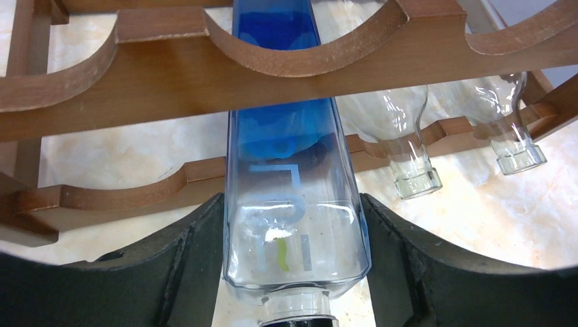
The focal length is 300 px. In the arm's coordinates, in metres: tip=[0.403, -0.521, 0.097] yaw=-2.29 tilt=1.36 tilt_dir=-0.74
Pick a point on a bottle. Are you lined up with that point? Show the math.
Bottle: at (296, 244)
Where the gripper would land, going straight down: (293, 201)
Offset right in the picture ≈ -0.001 m
Offset up in the picture ≈ -0.026 m
Picture right, in the arm's axes = (cos(yaw), sin(yaw)) = (cos(-2.29), sin(-2.29)) = (-0.659, -0.752)
Picture up, in the arm's axes = (-sin(yaw), cos(yaw)) = (0.752, -0.659)
Move = offset right × picture right + offset up × picture up = -0.001 × (-0.659, -0.752) + (-0.026) × (0.752, -0.659) = (-0.019, 0.018) m
New position = tip + move = (0.403, -0.521) + (-0.019, 0.018) = (0.384, -0.503) m
Length of the move = √((-0.019)² + 0.018²) = 0.026 m
Lined up (within 0.02 m)? 0.026 ≥ 0.02, so no
